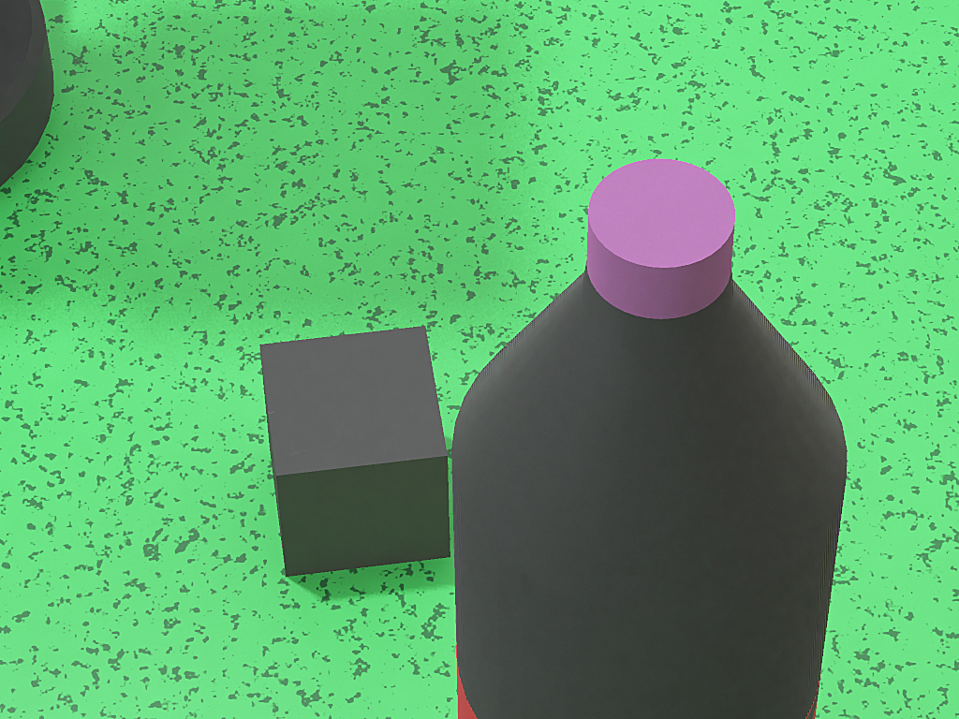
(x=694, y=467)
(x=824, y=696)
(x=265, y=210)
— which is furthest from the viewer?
(x=265, y=210)

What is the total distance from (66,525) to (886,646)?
0.255 meters

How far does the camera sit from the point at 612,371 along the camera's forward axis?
66.0cm

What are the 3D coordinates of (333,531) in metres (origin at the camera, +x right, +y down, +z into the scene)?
(-0.044, 0.052, 0.957)

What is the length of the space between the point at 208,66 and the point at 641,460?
48.1 centimetres

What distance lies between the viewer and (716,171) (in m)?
1.077

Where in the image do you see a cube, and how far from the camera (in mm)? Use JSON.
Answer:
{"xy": [357, 450], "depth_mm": 937}

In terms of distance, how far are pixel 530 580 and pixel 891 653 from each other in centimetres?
29.1

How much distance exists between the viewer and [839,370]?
1.021m

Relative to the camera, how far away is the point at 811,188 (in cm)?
107.2

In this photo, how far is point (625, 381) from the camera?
0.659m

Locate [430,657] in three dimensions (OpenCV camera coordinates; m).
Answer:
(-0.015, 0.089, 0.951)

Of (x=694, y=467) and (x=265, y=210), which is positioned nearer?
(x=694, y=467)

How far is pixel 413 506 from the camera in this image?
3.126ft

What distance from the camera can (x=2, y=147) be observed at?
3.478 feet

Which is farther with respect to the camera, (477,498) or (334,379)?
(334,379)

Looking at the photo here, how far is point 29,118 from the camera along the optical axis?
107.0 centimetres

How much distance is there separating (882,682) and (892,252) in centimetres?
17.2
